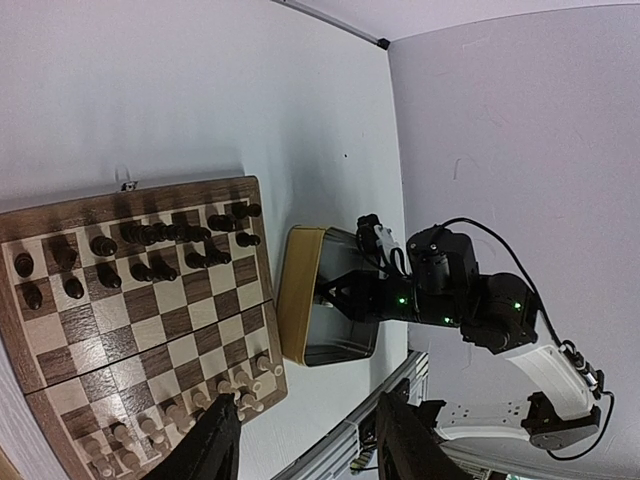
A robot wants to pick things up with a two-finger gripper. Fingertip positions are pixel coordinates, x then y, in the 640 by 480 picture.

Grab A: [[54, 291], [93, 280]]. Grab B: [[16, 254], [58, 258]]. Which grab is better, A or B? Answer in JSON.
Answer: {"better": "A", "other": "misses"}

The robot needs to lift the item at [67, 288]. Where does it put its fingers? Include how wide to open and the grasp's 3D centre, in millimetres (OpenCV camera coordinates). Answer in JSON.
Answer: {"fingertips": [[59, 304], [88, 272]], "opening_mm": 37, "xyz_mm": [-188, 43, 224]}

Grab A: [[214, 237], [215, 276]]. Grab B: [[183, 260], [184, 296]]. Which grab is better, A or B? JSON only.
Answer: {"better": "A", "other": "misses"}

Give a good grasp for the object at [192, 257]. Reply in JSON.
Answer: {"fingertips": [[205, 241], [207, 275]]}

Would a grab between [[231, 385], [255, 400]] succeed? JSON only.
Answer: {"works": false, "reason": "blocked"}

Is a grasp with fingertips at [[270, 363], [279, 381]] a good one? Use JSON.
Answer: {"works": false, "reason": "misses"}

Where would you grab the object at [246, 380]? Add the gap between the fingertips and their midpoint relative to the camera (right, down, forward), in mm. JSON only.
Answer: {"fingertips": [[238, 366], [249, 392]], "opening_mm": 41, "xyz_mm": [-75, 164, 356]}

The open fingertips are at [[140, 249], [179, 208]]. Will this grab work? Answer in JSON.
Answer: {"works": true}

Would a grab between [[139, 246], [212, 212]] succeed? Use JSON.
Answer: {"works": true}

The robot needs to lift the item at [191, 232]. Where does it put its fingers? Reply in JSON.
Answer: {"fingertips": [[173, 213], [173, 252]]}

